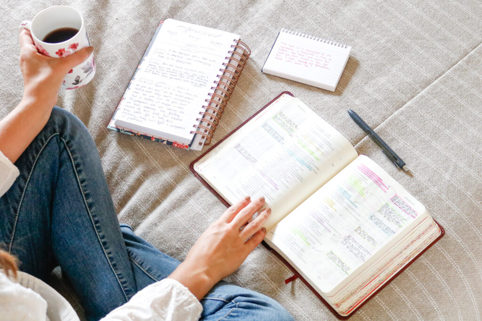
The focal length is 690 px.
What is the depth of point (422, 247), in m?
1.01
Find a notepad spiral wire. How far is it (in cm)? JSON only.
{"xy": [221, 91], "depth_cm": 113.3}
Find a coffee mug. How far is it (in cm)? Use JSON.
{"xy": [66, 39], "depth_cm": 96.8}
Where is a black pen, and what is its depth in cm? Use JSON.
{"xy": [378, 141], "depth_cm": 107.8}
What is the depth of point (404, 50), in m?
1.16
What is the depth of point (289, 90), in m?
1.14
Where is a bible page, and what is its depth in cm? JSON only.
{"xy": [277, 158], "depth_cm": 107.0}
